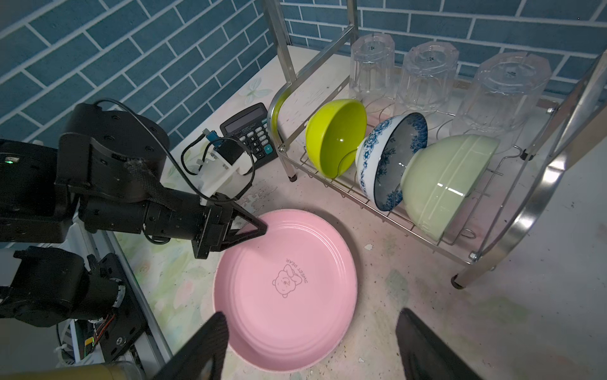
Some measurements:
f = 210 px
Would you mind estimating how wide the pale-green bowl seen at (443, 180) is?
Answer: 6.6 centimetres
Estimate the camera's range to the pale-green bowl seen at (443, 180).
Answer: 20.8 centimetres
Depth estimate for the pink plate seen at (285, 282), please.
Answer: 32.2 centimetres
